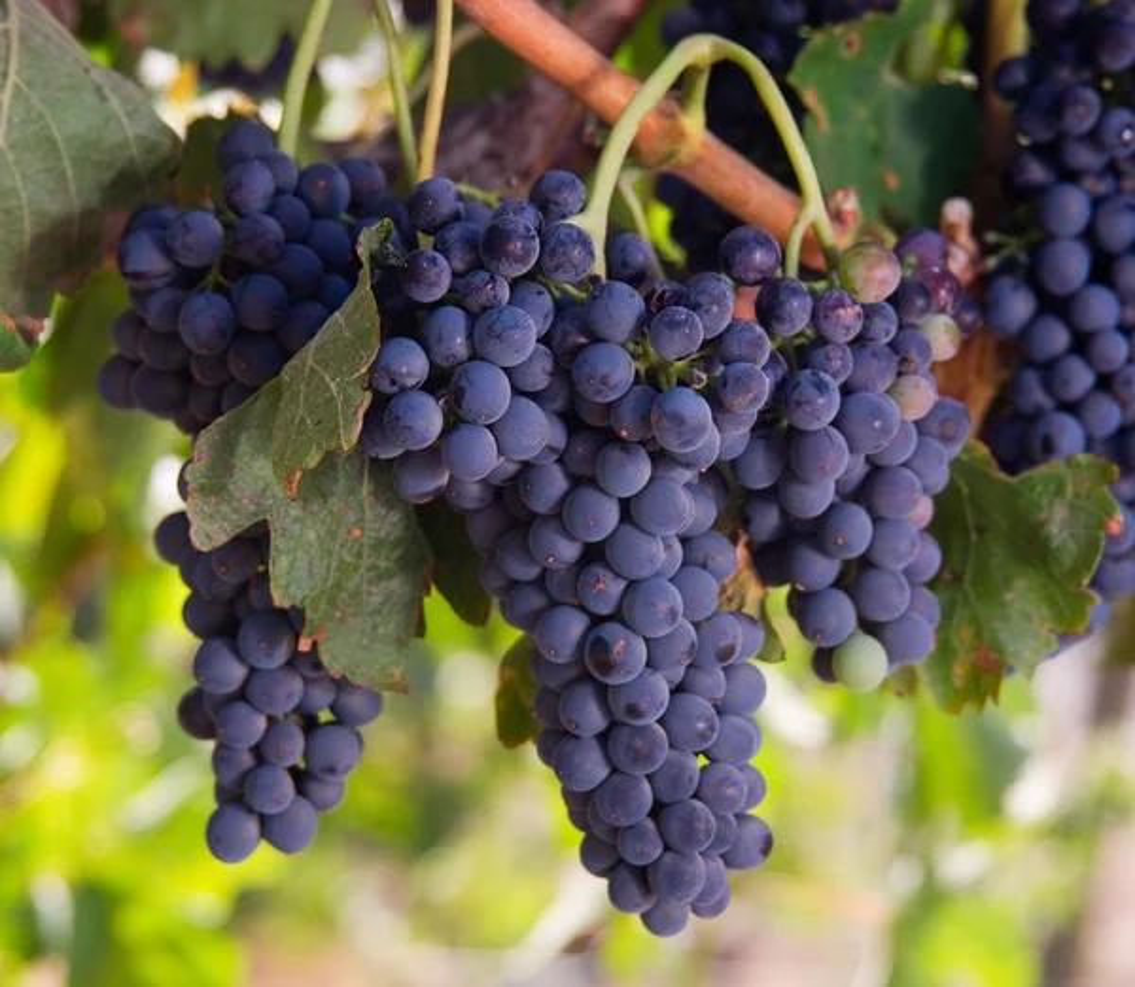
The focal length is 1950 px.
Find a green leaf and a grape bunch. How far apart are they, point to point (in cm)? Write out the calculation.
Green leaf: at (320, 541), depth ≈ 46.4 cm
Grape bunch: at (600, 530), depth ≈ 43.0 cm
Gap across the image ≈ 6.6 cm
Depth gap = 46.4 − 43.0 = 3.4 cm
Distance = √(gap across the image² + depth gap²) = √(6.6² + 3.4²) = 7.4 cm
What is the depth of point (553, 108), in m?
0.623
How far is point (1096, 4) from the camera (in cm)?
57.1
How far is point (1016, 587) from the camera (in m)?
0.526
